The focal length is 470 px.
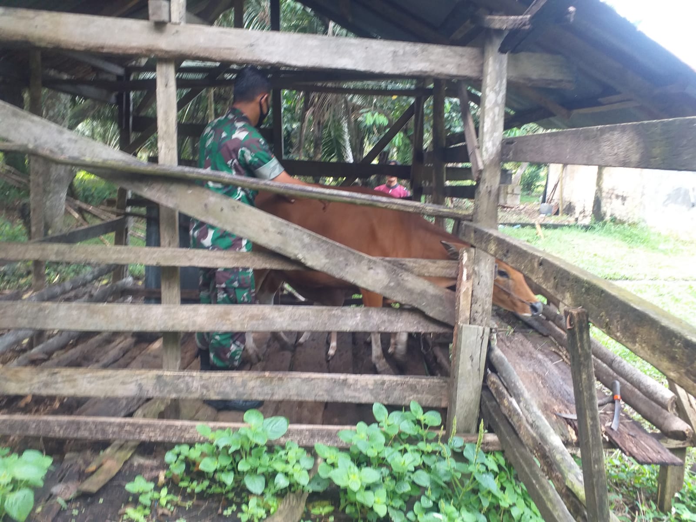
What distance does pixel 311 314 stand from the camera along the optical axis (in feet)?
8.51

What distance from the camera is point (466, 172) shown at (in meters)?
4.70

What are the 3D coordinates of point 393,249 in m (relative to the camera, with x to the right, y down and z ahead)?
(0.36, -0.09, 3.78)

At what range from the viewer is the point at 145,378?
8.51 feet

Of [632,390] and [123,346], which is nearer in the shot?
[632,390]

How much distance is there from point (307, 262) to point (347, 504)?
1.24m

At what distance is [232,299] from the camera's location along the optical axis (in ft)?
10.2

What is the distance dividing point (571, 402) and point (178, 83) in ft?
14.3

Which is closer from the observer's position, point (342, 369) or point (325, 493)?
point (325, 493)

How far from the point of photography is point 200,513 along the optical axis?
7.53 feet

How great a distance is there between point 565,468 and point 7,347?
3538 mm

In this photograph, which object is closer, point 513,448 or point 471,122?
point 513,448

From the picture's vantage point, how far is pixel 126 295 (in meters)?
4.89

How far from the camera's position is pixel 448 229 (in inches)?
353

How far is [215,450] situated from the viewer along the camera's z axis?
2508mm

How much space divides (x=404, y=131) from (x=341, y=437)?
557 centimetres

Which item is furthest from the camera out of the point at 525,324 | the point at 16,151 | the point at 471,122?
the point at 525,324

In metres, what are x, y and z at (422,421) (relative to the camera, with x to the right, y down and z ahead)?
(0.40, 0.85, 2.49)

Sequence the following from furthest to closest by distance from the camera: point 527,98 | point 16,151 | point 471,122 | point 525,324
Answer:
point 525,324 → point 527,98 → point 471,122 → point 16,151

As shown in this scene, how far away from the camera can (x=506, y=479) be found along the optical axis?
2.43m

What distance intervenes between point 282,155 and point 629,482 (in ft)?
13.4

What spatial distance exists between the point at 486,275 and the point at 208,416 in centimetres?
198

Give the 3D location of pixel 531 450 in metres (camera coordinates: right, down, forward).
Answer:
(0.88, 0.91, 2.25)
